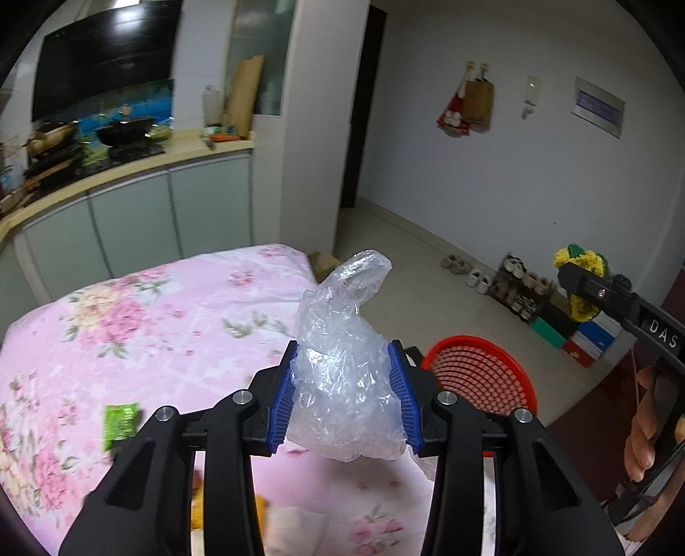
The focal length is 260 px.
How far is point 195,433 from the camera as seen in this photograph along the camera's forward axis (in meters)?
0.059

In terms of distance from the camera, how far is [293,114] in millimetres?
793

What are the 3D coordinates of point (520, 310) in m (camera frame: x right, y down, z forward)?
(1.187, 0.176, 1.460)

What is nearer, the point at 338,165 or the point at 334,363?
the point at 334,363

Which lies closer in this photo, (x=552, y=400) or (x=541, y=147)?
(x=552, y=400)

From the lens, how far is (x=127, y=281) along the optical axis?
340 mm

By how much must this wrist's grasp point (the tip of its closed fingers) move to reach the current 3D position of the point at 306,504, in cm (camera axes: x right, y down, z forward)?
(-3.1, 16.2, 4.3)

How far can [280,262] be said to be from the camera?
0.457 metres

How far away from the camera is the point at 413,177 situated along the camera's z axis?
6.655 feet

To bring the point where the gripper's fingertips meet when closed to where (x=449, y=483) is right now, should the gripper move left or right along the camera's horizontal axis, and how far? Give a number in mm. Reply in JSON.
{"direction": "right", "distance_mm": 24}

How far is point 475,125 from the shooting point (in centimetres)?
145.4

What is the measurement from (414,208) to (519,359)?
4.847ft

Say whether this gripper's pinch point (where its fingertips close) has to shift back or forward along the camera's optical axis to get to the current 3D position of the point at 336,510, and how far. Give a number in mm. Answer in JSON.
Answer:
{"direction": "forward", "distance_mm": 41}

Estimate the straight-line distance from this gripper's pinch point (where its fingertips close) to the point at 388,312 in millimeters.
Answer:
1300

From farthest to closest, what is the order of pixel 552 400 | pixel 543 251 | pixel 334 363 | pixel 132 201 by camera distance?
pixel 543 251
pixel 552 400
pixel 132 201
pixel 334 363

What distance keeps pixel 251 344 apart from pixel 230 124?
117.2cm

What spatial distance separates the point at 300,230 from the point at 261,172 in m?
0.315

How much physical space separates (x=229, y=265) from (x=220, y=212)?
2.687 ft

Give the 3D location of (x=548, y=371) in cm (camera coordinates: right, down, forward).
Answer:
(122.8, 51.7, 114.9)

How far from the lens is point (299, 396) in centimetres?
9.4

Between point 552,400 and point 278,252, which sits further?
point 552,400

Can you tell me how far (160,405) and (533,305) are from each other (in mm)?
1888

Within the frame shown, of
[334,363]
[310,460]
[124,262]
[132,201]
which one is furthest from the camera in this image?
[124,262]

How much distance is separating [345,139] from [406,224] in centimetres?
136.4

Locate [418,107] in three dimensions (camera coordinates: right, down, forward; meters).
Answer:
(0.613, -1.405, 1.691)

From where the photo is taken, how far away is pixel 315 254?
50.81 inches

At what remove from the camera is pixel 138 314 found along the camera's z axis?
300 mm
